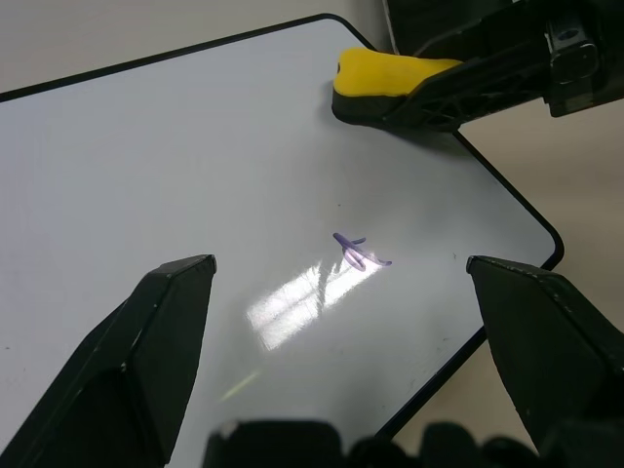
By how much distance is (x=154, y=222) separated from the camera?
14.9cm

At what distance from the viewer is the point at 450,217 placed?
17.8 centimetres

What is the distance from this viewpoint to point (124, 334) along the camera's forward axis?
6.3cm

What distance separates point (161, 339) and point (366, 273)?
10.2 cm

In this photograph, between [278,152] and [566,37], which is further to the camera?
[278,152]

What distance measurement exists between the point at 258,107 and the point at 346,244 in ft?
0.27

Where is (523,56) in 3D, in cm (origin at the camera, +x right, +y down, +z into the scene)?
(7.8, -6.7, 14.1)

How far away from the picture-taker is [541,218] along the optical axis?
0.19 m

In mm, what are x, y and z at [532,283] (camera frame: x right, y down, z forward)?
(44, 10, 76)

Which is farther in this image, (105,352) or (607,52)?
(607,52)

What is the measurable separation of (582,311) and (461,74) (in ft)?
0.39

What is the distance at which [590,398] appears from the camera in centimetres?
6.1

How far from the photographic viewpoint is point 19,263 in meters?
0.13

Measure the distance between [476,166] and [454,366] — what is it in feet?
0.34

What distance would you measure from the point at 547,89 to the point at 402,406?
0.13 m

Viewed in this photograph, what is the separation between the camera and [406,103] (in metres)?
0.17

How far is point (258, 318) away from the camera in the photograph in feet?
0.46

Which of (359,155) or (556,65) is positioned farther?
(359,155)

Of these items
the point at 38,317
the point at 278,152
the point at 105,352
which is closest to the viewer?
the point at 105,352

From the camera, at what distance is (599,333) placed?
0.06 meters

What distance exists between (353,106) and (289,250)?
80 mm

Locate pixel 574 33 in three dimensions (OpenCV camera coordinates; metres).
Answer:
(0.091, -0.071, 0.132)

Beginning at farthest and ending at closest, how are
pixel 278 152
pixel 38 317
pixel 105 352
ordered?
pixel 278 152 → pixel 38 317 → pixel 105 352
